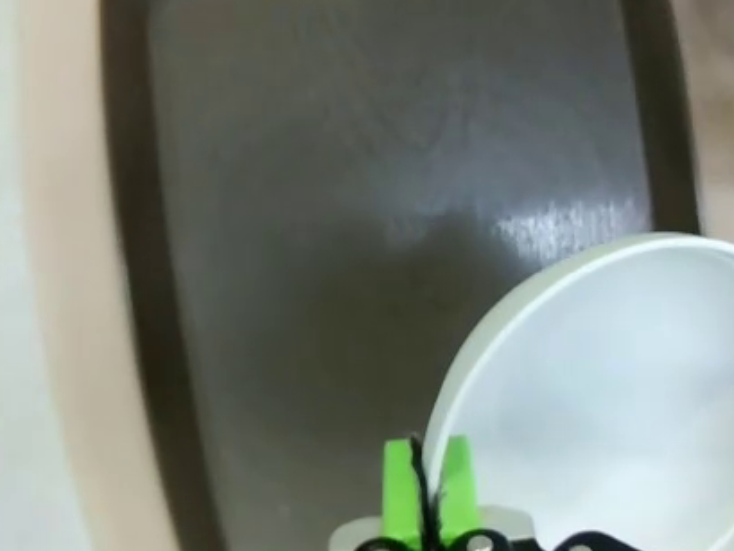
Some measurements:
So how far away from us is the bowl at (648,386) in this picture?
That's 16.1 cm.
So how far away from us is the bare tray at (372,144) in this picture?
That's 31.2 cm.
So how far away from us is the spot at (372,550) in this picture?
That's 10.1 cm.
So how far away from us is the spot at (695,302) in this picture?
That's 15.2 cm.
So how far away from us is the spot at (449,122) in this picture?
That's 31.5 cm.
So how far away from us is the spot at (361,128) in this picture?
That's 31.1 cm.
